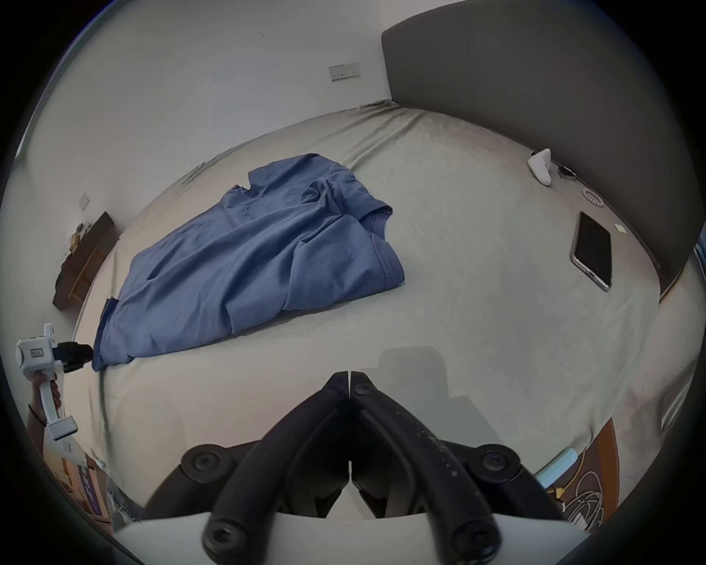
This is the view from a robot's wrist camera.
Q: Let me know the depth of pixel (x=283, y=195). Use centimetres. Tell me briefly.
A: 31.5 cm from the camera.
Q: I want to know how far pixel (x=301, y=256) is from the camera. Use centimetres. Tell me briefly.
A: Somewhere near 18.9 cm.
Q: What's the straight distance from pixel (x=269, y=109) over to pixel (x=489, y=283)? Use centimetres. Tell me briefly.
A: 136.2 cm
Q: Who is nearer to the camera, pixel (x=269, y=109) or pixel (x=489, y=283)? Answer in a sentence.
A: Pixel (x=489, y=283) is closest.
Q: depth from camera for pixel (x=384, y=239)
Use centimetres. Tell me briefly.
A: Maybe 23.3 cm.
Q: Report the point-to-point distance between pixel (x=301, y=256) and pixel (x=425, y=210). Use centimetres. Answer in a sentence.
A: It's about 17.1 cm.
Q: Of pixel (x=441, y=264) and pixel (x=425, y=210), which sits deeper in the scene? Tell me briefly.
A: Pixel (x=425, y=210).
